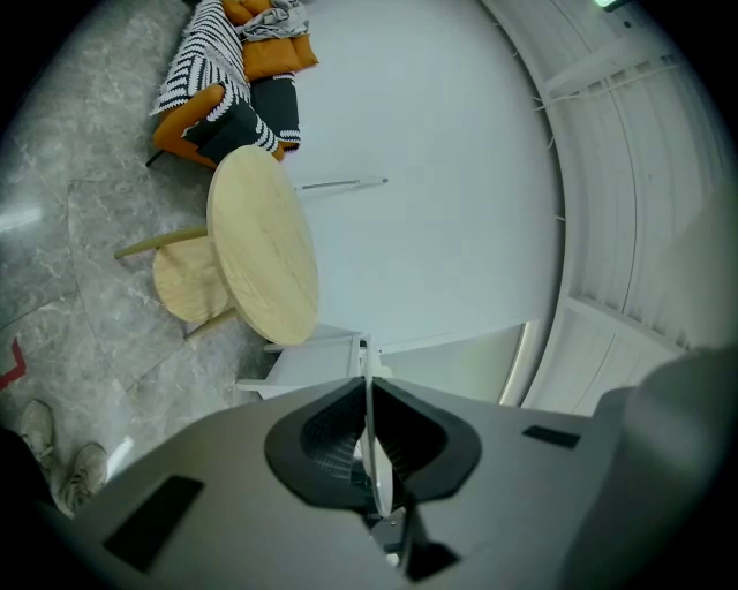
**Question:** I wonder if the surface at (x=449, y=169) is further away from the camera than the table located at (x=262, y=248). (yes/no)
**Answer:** Yes.

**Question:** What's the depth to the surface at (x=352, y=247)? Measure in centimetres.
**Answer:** Around 105.9 cm.

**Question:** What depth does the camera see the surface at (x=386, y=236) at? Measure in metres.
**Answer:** Around 1.043 m.

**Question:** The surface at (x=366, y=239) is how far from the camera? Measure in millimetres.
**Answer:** Around 1046 mm.

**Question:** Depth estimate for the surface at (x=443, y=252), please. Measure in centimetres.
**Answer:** Around 108.0 cm.

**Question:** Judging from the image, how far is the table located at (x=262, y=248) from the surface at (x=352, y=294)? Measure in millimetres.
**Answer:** Around 830 mm.

